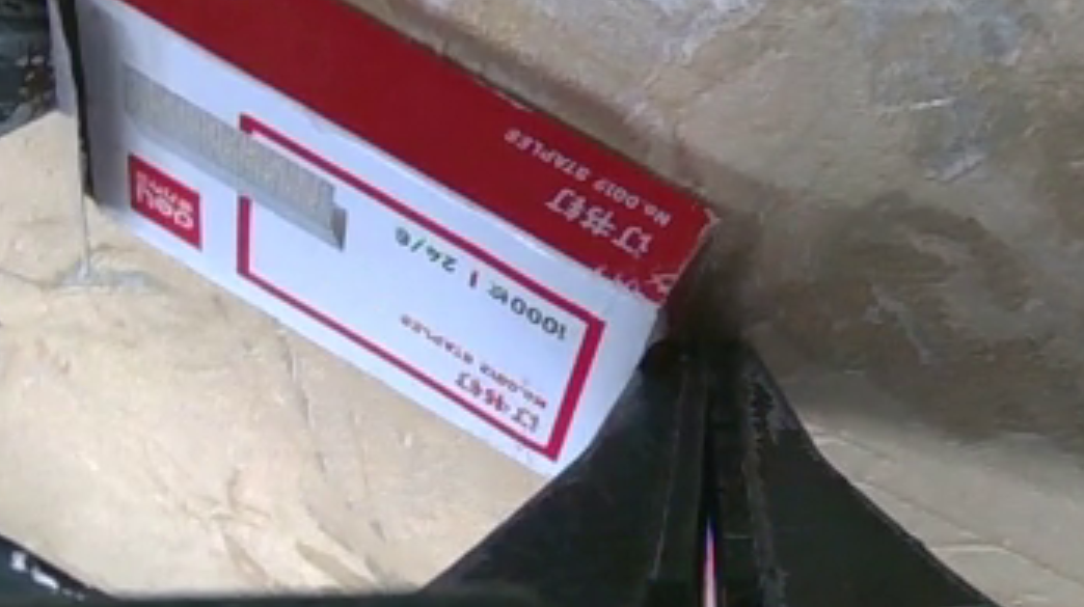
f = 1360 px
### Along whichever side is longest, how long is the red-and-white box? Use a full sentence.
The longest visible dimension of the red-and-white box is 7.0 cm.

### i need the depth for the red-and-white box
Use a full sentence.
The red-and-white box sits 13.4 cm from the camera.

